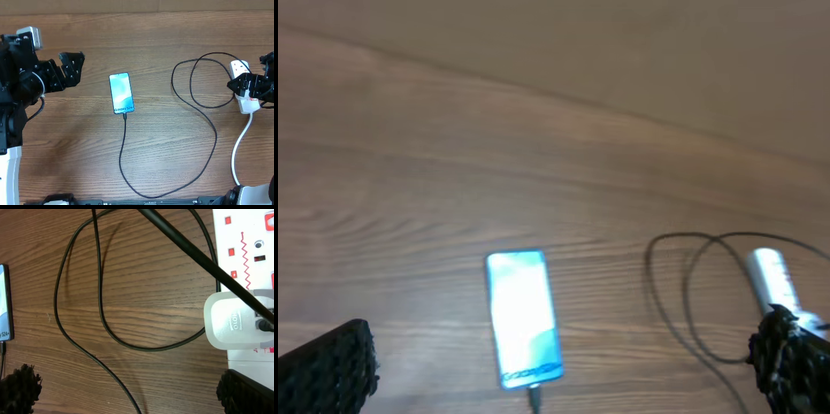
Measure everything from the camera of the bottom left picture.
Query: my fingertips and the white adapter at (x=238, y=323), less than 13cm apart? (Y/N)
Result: Y.
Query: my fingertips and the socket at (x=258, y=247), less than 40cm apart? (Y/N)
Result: Y.
